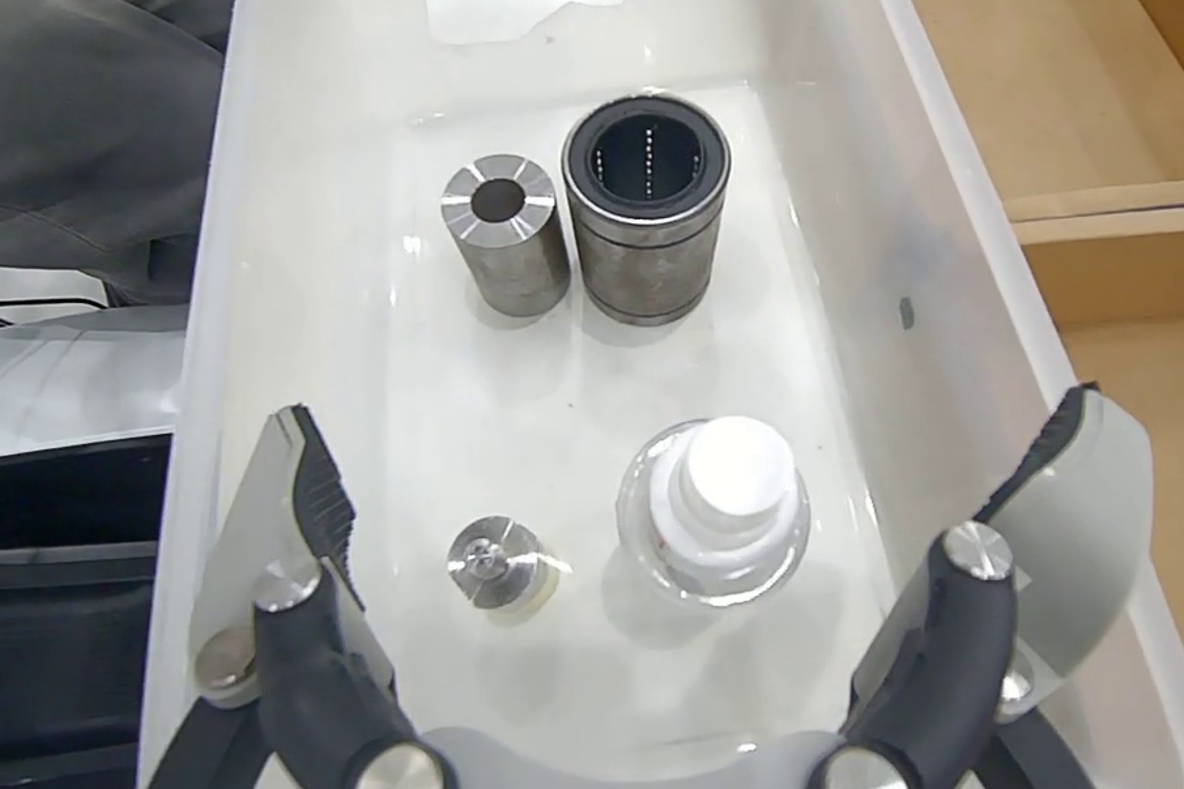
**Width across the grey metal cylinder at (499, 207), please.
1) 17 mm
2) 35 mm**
2

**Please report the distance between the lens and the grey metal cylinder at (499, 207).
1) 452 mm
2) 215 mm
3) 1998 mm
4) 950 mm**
2

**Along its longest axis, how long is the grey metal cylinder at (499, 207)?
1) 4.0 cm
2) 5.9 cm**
2

